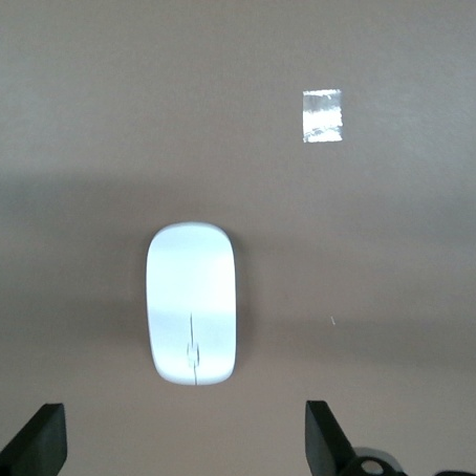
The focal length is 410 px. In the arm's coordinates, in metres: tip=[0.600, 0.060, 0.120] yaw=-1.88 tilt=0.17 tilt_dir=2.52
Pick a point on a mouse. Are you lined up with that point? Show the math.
Mouse: at (191, 302)
Going straight down, the gripper lands at: (206, 307)
Error right in the image ≈ -0.010 m
Error up in the image ≈ 0.003 m
Image right, in the arm's axes = (cos(yaw), sin(yaw)) = (cos(-1.88), sin(-1.88)) = (-0.304, -0.953)
Image up, in the arm's axes = (-sin(yaw), cos(yaw)) = (0.953, -0.304)
Move = error right × image right + error up × image up = -0.010 × (-0.304, -0.953) + 0.003 × (0.953, -0.304) = (0.006, 0.009) m
New position = tip + move = (0.600, 0.060) + (0.006, 0.009) = (0.606, 0.069) m
Length of the move = √(0.006² + 0.009²) = 0.011 m
Lined up (within 0.02 m)? 0.011 < 0.02, so yes
